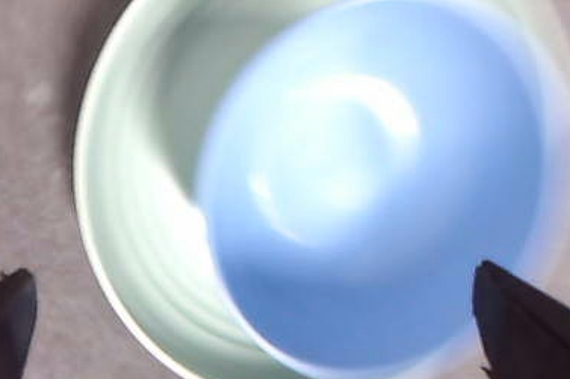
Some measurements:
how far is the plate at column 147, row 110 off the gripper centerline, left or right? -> 4cm left
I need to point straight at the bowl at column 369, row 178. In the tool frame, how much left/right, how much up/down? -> 5cm right, 6cm down
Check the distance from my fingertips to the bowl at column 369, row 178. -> 18cm
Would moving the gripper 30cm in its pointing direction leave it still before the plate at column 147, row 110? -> no
